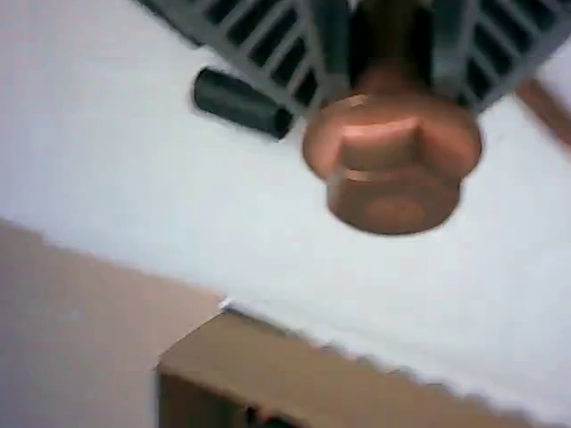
[request] Tell me the distance from the camera to the spot at [61, 90]. Report lengths in cm. Reply in plain English.
[reply] Roughly 25.4 centimetres.
[request] Looking at this photo, what's the depth of the spot at [114, 85], in cm? Reply in plain English.
[reply] Roughly 27.0 centimetres from the viewpoint.
[request] Depth of the spot at [491, 373] minus depth of the spot at [97, 286], in cm? Reply in plain English.
[reply] That's about 8.8 centimetres.
[request] Could you estimate how far the spot at [140, 263] is from the camera, in cm? Reply in plain English.
[reply] I'd estimate 24.8 centimetres.
[request] The spot at [48, 141] — depth, in cm? Reply in plain English.
[reply] 24.2 centimetres.
[request] how far away is the spot at [29, 115] from the camera in this shot
Report lengths in cm. Reply in plain English.
[reply] Its depth is about 24.1 centimetres.
